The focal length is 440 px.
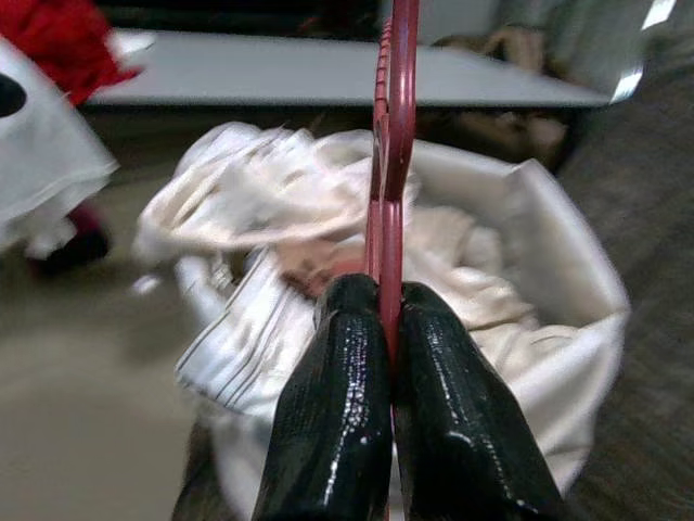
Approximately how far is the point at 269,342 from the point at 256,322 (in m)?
0.02

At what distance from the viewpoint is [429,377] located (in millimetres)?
64

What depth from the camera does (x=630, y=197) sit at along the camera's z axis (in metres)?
0.51

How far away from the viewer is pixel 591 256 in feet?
1.12

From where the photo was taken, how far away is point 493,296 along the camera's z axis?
0.36 metres

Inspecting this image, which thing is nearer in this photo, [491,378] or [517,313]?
[491,378]

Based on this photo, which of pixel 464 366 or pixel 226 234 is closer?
pixel 464 366

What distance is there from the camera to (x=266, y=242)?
35.5 centimetres

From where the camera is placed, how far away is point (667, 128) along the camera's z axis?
493mm

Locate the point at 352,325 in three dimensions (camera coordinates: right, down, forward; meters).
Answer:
(0.001, 0.011, 0.073)

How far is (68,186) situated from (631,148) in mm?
794

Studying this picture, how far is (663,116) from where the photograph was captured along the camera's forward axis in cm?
50.2

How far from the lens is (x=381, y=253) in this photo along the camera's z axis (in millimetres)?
81

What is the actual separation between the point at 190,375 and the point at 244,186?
0.20 metres

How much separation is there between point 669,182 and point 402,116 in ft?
1.73

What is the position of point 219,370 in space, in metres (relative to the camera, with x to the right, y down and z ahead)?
(-0.065, 0.058, 0.224)

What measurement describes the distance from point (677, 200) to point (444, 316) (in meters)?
0.51

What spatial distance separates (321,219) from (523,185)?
0.21 m

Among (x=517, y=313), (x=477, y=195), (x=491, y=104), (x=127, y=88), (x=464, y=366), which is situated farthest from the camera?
(x=491, y=104)

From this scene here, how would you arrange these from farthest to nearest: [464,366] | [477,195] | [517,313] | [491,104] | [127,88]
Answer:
1. [491,104]
2. [127,88]
3. [477,195]
4. [517,313]
5. [464,366]

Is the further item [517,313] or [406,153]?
[517,313]

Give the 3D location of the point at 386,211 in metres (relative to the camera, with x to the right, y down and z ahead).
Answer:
(0.007, -0.009, 0.081)

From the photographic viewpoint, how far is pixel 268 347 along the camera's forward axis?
0.773ft
